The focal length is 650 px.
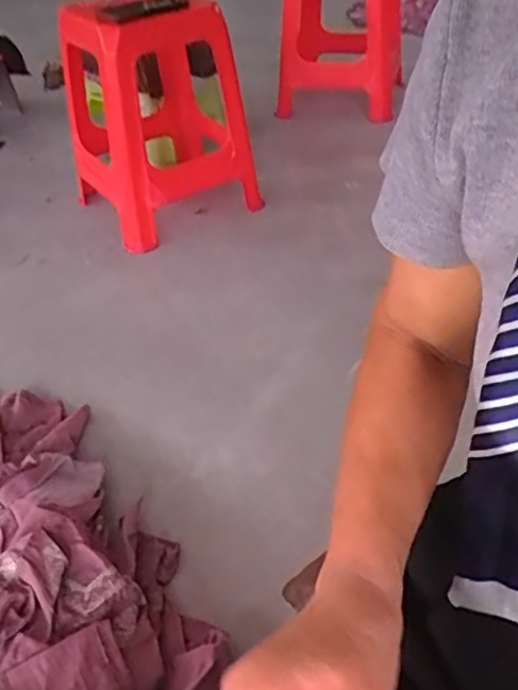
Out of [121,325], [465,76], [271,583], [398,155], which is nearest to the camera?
[465,76]

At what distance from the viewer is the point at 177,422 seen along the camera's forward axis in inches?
39.45

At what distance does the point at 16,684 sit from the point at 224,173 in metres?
1.043

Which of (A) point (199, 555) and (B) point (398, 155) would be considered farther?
(A) point (199, 555)

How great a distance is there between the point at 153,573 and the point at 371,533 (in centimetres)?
49.8

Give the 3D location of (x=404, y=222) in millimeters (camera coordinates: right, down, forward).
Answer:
(69, -58, 306)

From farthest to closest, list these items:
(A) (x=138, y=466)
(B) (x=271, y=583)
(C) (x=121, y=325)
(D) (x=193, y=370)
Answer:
(C) (x=121, y=325), (D) (x=193, y=370), (A) (x=138, y=466), (B) (x=271, y=583)

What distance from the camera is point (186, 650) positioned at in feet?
2.241

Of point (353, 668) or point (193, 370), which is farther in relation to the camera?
point (193, 370)

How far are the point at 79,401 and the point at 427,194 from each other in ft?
2.736

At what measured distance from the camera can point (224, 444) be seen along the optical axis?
0.951 meters

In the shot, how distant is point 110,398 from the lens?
1.055 metres

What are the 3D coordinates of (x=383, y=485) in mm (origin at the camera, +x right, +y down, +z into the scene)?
(67, 75, 350)

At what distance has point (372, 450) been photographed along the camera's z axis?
1.207 ft

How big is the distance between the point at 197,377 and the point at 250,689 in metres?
0.833

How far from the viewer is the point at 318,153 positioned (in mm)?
1723

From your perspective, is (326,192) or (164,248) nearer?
(164,248)

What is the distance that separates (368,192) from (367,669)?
143.0 centimetres

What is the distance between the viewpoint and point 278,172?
1.644 meters

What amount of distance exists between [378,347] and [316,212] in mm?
1141

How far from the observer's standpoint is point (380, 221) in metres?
0.322

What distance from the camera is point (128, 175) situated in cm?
136.0

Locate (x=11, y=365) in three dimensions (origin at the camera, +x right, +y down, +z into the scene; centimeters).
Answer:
(-48.9, 4.0, 128.3)
